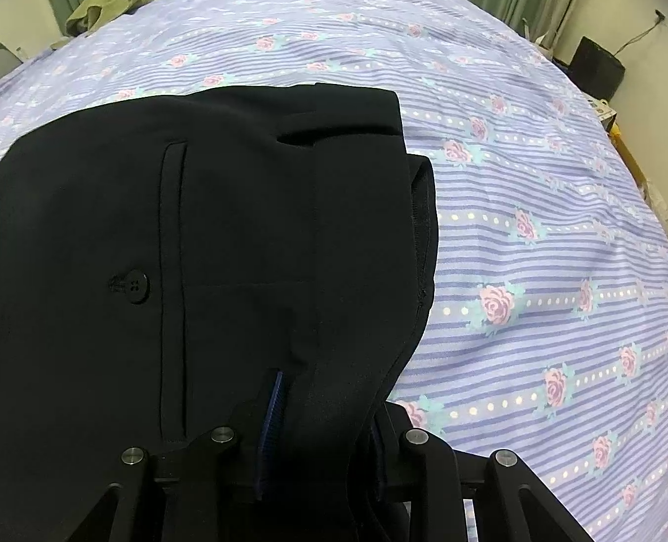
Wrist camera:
Input: distance camera pixel <213, 401>
Report lengths in centimetres.
Output: approx. 10.9 centimetres
Input: distance camera pixel <342, 42>
Report lengths in centimetres.
Output: approx. 22.9 centimetres
Input: distance camera pixel <200, 87>
Report lengths in centimetres.
Output: approx. 19.0 centimetres
Input: distance camera pixel <255, 380>
Report lengths in centimetres.
Output: approx. 11.0 centimetres
Input: distance camera pixel <496, 108>
Report lengths in centimetres.
Output: approx. 20.9 centimetres
Input: distance camera pixel <561, 233>
Report lengths in centimetres.
Output: approx. 15.2 centimetres
Input: Tell me the distance from the camera to pixel <441, 311>. Report lengths in centimetres.
Output: approx. 12.5 centimetres
